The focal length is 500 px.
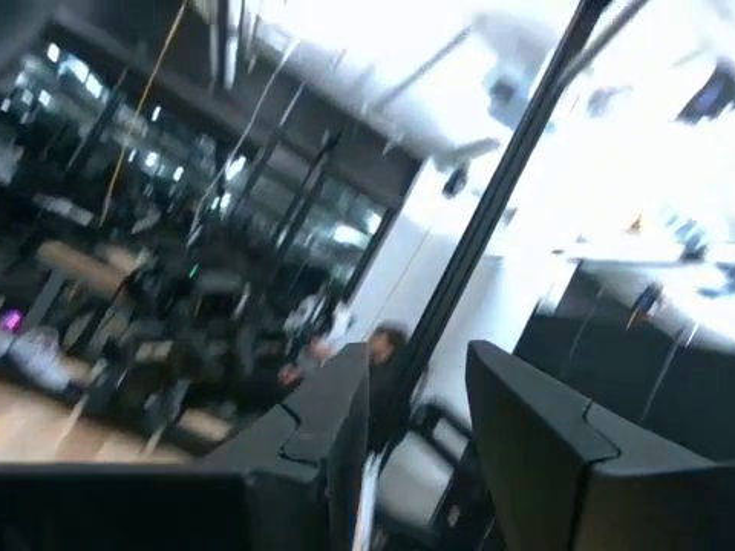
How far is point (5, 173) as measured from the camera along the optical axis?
377.8cm

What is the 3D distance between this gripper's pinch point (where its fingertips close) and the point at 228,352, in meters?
0.547

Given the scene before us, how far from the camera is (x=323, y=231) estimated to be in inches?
165.92

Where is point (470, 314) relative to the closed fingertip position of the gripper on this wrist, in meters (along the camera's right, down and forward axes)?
(0.874, 0.315, 4.126)

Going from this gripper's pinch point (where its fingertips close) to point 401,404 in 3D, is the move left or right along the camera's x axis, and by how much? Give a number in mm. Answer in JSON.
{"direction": "right", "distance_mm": 44}

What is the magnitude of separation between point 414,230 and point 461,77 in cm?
132.2

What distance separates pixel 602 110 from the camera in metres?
2.835

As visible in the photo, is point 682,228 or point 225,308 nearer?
point 225,308

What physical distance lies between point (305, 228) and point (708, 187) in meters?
2.851

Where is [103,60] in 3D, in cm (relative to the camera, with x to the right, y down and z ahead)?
(-207.1, -168.8, 391.3)

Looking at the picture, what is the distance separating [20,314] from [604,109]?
314.6 centimetres

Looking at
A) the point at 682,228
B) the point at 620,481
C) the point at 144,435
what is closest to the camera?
the point at 620,481

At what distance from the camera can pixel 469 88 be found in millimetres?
3373

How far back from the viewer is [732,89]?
2295 millimetres

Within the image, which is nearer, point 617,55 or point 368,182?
point 617,55

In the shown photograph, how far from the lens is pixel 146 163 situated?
399.6cm

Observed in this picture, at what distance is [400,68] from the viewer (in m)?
3.572

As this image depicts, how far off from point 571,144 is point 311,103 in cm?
219.2

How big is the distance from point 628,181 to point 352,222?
212.2 centimetres

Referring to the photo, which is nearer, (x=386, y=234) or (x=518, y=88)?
(x=518, y=88)

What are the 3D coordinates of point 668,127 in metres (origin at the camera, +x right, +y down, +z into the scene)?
(1.653, -0.812, 2.677)

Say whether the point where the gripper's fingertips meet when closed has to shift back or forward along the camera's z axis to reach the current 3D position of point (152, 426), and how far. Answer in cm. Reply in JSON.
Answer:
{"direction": "forward", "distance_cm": 59.6}

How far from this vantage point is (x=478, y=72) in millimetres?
3209

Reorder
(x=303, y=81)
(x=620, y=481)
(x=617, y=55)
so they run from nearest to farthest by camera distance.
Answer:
(x=620, y=481), (x=617, y=55), (x=303, y=81)

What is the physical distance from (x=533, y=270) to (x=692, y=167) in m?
1.434

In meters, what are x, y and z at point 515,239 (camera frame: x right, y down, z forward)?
(1.218, -0.296, 4.065)

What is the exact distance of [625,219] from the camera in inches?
131.43
